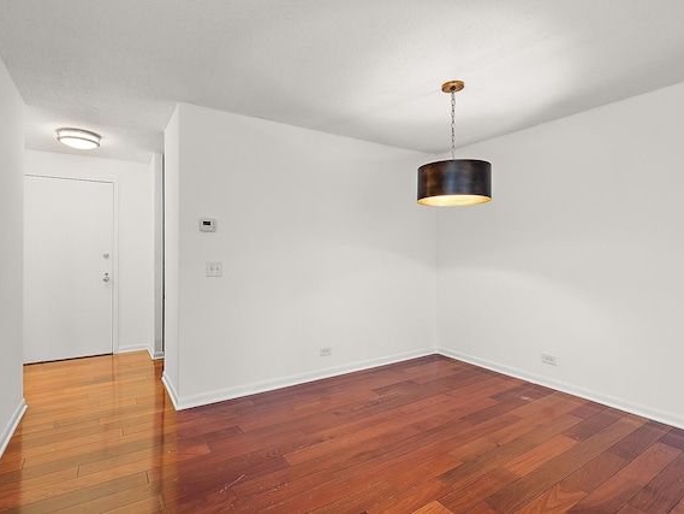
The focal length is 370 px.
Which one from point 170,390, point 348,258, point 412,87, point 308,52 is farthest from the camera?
point 348,258

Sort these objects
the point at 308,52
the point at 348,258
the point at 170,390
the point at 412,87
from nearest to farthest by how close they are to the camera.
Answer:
1. the point at 308,52
2. the point at 412,87
3. the point at 170,390
4. the point at 348,258

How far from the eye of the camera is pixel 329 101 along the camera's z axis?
122 inches

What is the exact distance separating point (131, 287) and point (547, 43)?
5128mm

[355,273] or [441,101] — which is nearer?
[441,101]

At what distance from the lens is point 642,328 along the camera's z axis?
119 inches

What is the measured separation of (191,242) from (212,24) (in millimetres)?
1703

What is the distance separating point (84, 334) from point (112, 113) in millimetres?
2875

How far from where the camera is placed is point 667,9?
6.47 ft

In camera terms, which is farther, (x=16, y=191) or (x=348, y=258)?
(x=348, y=258)

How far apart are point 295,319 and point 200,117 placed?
2069mm

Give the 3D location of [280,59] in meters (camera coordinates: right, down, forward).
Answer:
(-0.41, -1.31, 2.42)

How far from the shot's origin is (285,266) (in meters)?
3.64

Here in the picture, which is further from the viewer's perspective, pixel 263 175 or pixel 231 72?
pixel 263 175

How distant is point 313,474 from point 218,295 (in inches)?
67.5

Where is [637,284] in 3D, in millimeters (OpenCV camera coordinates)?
(2388, 224, 3044)

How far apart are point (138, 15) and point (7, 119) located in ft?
4.78

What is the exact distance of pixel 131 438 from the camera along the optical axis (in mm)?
2524

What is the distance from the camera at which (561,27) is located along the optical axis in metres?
2.10

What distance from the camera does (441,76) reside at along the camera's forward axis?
8.77 feet

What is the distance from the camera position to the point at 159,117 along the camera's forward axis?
11.1ft

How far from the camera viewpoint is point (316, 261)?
151 inches

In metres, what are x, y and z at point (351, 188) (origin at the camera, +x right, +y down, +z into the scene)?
(0.10, -0.77, 4.10)
